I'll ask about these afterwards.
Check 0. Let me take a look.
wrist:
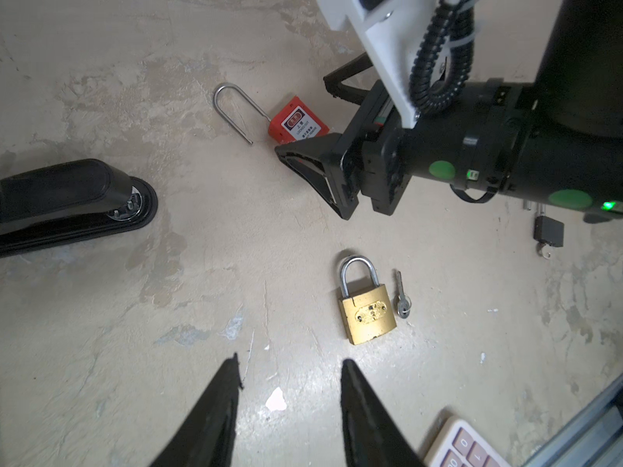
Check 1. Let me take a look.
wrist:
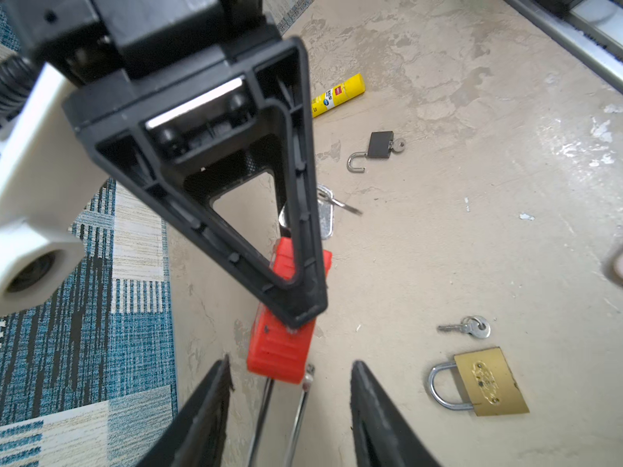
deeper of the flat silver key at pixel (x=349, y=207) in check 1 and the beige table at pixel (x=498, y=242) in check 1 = flat silver key
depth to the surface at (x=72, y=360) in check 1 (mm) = 416
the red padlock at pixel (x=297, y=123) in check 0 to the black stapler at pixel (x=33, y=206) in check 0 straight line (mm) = 201
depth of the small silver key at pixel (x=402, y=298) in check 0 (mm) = 273
